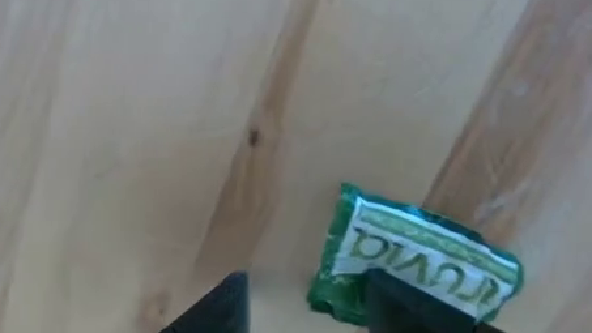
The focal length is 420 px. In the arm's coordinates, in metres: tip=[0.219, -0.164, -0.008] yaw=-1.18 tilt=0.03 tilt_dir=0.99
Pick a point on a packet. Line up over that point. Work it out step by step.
Packet: at (414, 269)
Where the gripper would land: (305, 283)
Offset right in the image ≈ 0.026 m
Offset up in the image ≈ 0.006 m
Image right, in the arm's axes = (cos(yaw), sin(yaw)) = (cos(-1.18), sin(-1.18)) = (0.381, -0.925)
Image up, in the arm's axes = (-sin(yaw), cos(yaw)) = (0.925, 0.381)
Move = offset right * image right + offset up * image up = 0.026 * (0.381, -0.925) + 0.006 * (0.925, 0.381) = (0.015, -0.022) m
New position = tip + move = (0.219, -0.164) + (0.015, -0.022) = (0.234, -0.186) m
Distance to move = sqrt(0.015^2 + (-0.022)^2) = 0.027 m
Lined up before the move (within 0.02 m)? 0.027 >= 0.02, so no
